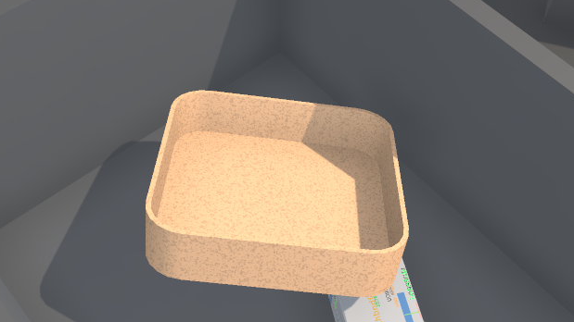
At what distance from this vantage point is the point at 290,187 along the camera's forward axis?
469 millimetres

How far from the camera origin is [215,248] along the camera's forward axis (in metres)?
0.384

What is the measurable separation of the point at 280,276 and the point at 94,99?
0.609ft

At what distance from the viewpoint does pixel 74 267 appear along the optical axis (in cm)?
49.3

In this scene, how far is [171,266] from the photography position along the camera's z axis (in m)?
0.394

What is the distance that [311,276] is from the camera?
395mm

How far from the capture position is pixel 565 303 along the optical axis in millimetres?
474

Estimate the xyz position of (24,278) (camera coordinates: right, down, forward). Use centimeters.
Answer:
(-17.6, 7.9, 48.9)

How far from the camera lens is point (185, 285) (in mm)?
486

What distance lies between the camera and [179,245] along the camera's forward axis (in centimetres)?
38.3

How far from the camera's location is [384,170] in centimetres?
47.8

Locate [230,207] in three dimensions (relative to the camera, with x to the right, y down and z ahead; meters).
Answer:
(-0.035, 0.029, 0.446)

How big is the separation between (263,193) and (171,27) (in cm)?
13.0

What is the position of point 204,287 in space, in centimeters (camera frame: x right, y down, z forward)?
(-5.5, 8.5, 48.6)
